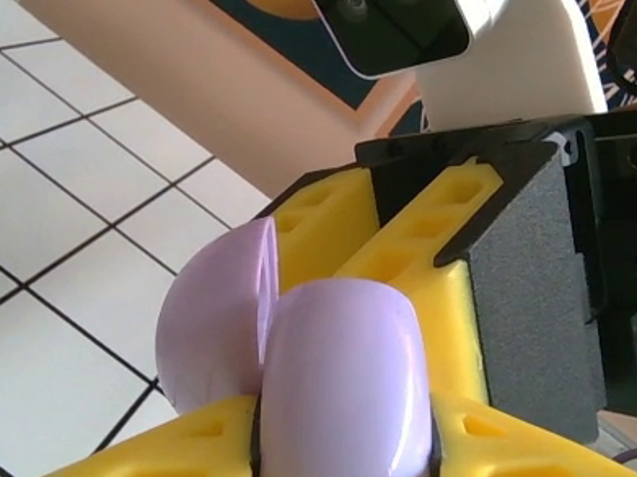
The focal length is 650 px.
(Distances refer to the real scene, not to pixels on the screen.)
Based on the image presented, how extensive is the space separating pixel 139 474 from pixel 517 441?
0.045m

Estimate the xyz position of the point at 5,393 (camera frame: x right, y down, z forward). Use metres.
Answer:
(-0.162, 0.080, 0.343)

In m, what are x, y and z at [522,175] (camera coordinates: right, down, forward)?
(0.038, -0.012, 0.120)

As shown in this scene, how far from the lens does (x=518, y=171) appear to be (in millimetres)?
122

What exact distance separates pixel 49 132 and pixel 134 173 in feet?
0.245

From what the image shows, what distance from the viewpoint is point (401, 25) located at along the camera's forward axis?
157 mm

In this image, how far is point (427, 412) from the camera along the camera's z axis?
7.3cm

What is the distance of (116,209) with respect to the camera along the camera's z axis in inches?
19.86

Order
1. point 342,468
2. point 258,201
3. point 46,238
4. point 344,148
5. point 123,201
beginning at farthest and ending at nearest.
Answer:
point 344,148 → point 258,201 → point 123,201 → point 46,238 → point 342,468

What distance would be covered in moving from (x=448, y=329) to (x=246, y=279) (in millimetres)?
35

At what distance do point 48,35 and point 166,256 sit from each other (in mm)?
304

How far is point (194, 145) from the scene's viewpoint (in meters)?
0.651

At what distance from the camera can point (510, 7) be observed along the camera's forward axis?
0.502 feet

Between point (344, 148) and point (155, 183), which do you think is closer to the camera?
point (155, 183)

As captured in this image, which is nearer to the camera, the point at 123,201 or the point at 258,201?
the point at 123,201

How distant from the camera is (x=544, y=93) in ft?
0.526

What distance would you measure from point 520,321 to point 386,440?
55 millimetres

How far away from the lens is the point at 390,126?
668 mm

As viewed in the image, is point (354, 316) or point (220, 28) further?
point (220, 28)

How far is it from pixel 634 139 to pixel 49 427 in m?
0.317

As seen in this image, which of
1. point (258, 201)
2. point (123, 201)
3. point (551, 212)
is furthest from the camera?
point (258, 201)

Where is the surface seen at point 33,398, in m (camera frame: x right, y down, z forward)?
(-0.151, 0.084, 0.351)

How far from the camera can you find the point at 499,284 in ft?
0.363
